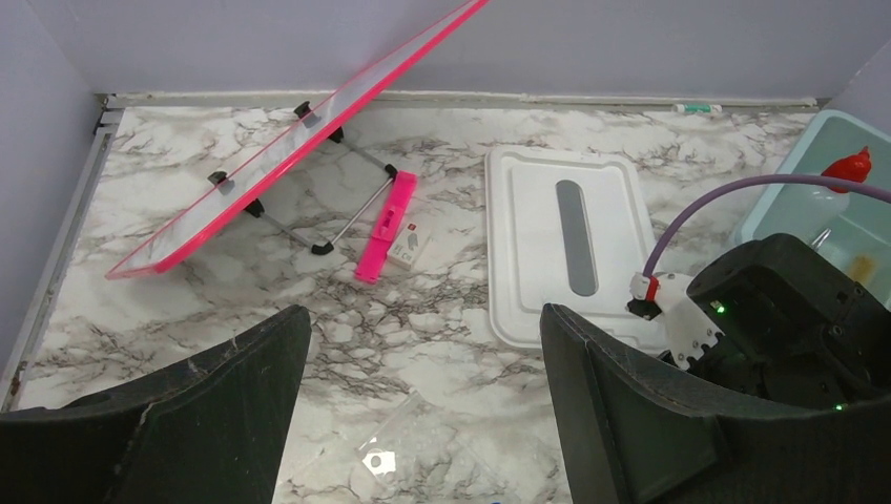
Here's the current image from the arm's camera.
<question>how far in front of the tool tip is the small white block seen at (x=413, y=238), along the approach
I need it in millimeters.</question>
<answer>276 millimeters forward.</answer>
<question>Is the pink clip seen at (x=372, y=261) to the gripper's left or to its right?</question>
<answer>Confirmed: left.</answer>
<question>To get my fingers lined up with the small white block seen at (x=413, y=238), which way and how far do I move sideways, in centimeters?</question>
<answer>Something like 3.3 centimeters to the left.</answer>
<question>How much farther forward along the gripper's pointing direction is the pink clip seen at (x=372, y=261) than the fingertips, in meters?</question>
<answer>0.249 meters along the approach axis.</answer>
